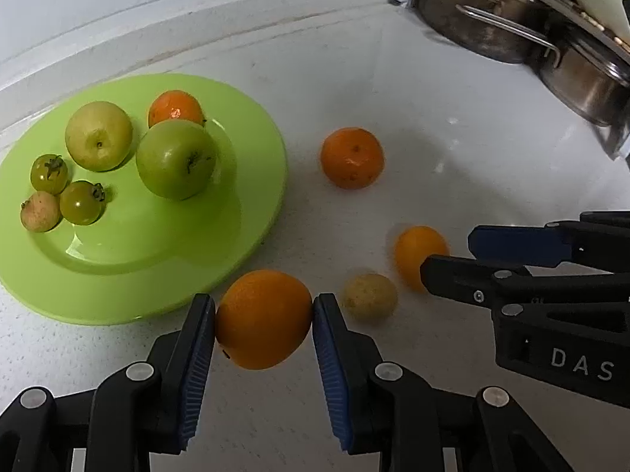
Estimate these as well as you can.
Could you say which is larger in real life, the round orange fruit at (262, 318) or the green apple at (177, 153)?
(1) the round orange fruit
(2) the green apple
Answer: 2
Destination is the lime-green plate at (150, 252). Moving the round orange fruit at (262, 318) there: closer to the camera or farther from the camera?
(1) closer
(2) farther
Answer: 2
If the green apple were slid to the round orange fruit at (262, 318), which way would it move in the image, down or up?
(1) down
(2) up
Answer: 1
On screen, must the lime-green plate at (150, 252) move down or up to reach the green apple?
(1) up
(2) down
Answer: 1
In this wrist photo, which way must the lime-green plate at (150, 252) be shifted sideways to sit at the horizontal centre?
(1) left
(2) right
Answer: 2
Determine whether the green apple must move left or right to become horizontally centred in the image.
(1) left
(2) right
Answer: 2
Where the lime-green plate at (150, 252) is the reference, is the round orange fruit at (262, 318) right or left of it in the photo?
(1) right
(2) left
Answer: 1
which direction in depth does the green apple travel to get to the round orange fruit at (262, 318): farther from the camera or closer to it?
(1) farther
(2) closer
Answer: 2
